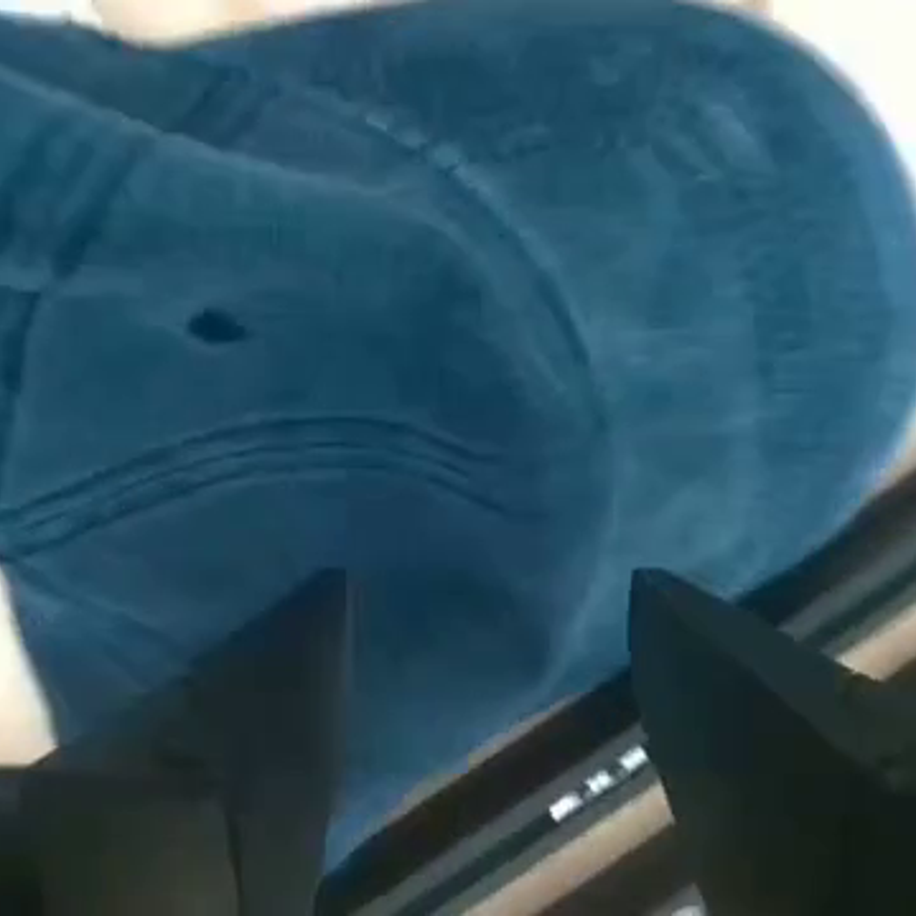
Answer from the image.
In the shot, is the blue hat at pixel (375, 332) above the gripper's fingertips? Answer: yes
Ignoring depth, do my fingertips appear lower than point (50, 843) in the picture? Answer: no
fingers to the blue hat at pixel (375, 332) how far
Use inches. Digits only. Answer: 2.0
